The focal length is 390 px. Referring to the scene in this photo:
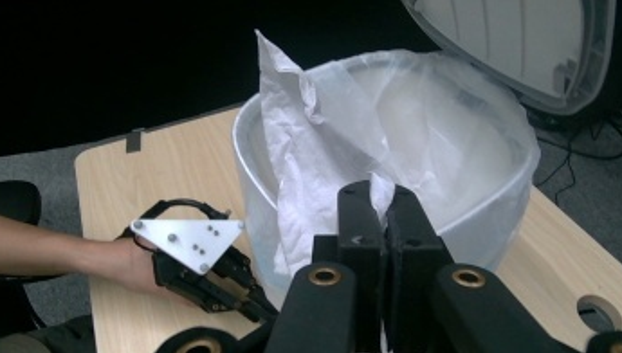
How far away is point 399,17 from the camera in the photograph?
1.520m

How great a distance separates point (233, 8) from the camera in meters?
1.221

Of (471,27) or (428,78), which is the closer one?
(471,27)

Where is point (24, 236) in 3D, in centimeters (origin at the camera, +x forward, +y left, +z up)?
(40.6, 28.7, -6.1)

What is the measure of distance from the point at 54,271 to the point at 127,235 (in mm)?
77

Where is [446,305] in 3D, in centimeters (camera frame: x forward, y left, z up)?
(6.3, -2.2, -2.1)

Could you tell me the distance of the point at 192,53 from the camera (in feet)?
4.152

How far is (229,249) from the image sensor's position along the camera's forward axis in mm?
402

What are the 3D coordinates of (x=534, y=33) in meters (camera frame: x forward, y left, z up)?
(0.231, -0.136, 0.087)

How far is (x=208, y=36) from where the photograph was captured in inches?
49.20

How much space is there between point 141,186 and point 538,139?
164.6cm

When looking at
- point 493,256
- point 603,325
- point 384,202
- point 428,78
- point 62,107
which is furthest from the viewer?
point 62,107

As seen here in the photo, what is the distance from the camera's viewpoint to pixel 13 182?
0.525m

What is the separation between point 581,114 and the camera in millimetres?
1612

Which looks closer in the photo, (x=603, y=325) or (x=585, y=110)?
(x=603, y=325)

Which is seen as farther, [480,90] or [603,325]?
[603,325]

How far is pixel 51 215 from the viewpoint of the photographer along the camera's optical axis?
1.338 m

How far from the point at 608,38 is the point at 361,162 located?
143mm

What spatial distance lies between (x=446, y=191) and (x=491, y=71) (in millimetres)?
125

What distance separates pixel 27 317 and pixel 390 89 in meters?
0.650

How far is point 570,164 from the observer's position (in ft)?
5.056

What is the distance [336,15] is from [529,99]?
4.019 ft

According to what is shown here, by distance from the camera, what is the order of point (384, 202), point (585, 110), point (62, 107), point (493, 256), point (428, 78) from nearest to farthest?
point (384, 202) < point (493, 256) < point (428, 78) < point (62, 107) < point (585, 110)
